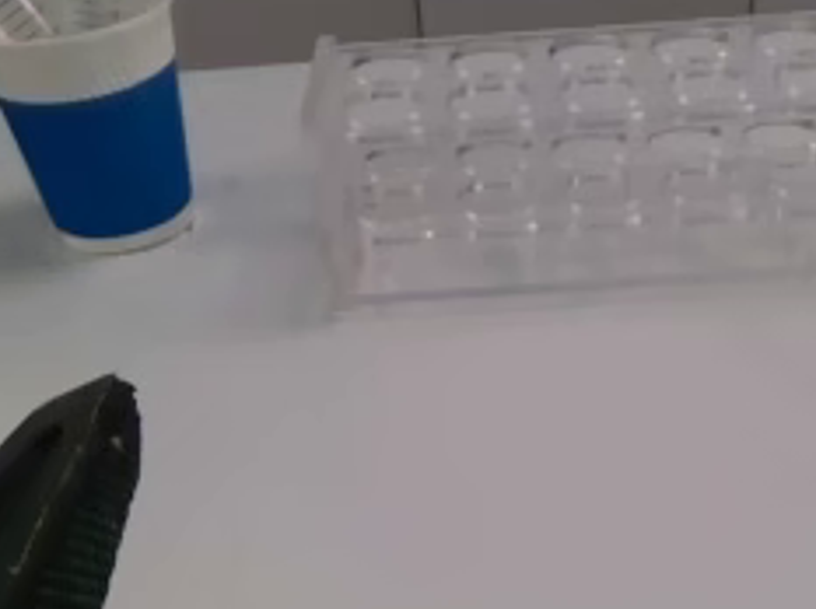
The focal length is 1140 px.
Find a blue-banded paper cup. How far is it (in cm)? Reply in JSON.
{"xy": [82, 85], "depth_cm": 40.8}
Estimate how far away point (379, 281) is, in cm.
41.8
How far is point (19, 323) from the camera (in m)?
0.427
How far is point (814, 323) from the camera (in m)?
0.390
